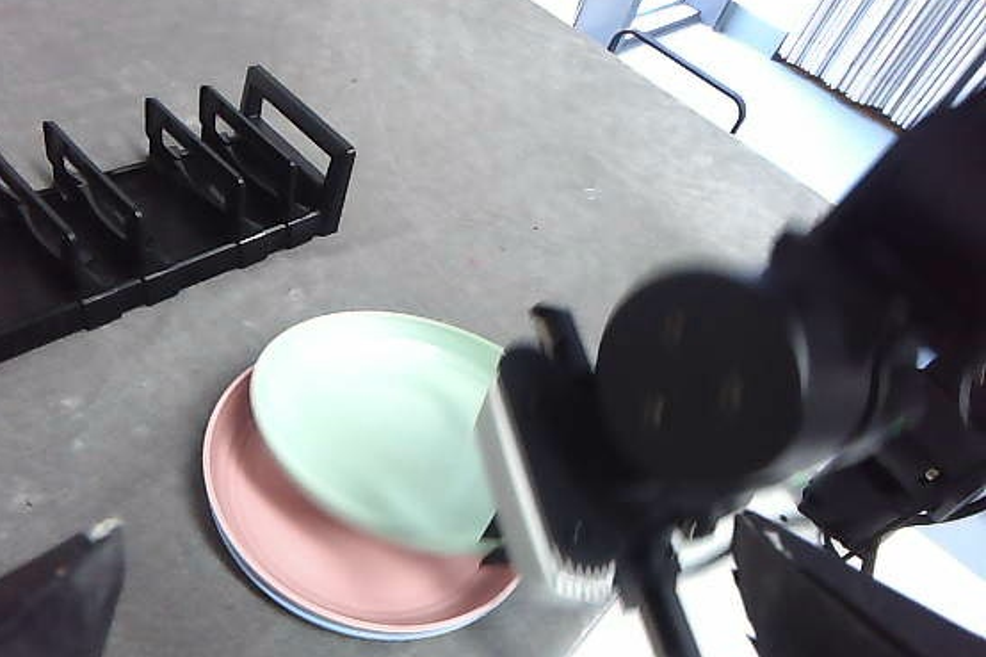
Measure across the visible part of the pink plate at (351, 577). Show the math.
Actual size ≈ 16.8 cm
Opposite edges: (205, 441), (451, 627)
Apparent size = √((451 − 205)² + (627 − 441)²) = 308 px
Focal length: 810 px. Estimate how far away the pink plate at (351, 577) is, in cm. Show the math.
Depth = focal length × actual size ÷ apparent size = 810 × 16.8 ÷ 308 = 44.2 cm
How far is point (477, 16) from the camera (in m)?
0.985
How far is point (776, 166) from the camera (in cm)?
94.3
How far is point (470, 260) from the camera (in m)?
0.674
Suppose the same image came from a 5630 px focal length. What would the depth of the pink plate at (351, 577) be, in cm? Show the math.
Depth = focal length × actual size ÷ apparent size = 5630 × 16.8 ÷ 308 = 307.1 cm
